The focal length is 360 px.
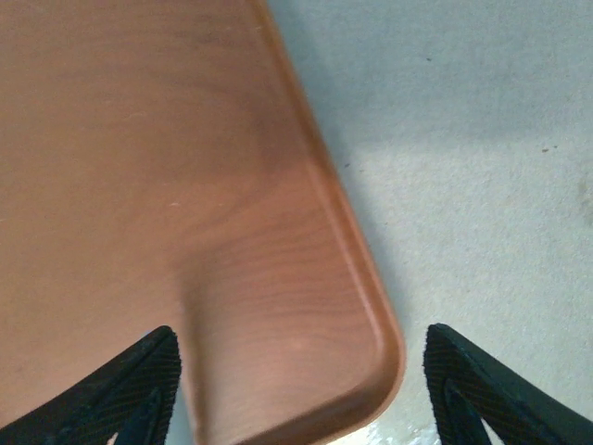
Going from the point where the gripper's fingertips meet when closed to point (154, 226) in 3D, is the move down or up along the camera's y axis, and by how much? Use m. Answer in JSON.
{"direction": "up", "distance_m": 0.030}

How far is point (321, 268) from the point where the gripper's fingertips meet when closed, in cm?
7.0

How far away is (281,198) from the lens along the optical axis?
0.16 meters

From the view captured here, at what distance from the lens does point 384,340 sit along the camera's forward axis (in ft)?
0.55

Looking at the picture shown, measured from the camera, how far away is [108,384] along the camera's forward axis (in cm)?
6.4

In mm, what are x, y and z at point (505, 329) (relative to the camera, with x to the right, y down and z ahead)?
(100, 52, 173)

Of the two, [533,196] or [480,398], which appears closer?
[480,398]

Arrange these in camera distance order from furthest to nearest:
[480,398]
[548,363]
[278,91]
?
[548,363]
[278,91]
[480,398]

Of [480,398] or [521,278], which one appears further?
[521,278]

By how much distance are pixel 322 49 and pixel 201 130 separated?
0.211ft

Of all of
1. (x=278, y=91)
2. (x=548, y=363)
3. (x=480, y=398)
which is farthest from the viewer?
(x=548, y=363)

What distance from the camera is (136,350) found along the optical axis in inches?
3.03

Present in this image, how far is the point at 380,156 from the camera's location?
0.16m

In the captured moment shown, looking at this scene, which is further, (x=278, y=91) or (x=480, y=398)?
(x=278, y=91)

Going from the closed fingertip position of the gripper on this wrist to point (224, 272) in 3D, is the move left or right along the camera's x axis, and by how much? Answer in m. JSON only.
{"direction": "left", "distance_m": 0.034}

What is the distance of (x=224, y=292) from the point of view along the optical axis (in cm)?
16.3

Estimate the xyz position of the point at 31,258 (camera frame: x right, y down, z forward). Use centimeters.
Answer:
(-11.6, 1.7, 15.7)

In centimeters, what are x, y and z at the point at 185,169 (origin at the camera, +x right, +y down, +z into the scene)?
(-4.8, -2.2, 15.8)

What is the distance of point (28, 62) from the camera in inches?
5.94

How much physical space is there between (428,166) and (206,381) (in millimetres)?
141

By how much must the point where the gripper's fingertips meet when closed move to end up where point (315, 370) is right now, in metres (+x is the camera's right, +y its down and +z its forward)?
(0.007, 0.037, 0.072)

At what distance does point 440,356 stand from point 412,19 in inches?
5.72

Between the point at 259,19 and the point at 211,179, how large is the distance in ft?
0.23

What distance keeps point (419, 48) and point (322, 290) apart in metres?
0.12

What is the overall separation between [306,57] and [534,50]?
0.10 meters

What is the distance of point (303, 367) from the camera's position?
167 millimetres

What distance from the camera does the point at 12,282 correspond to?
15.8 cm
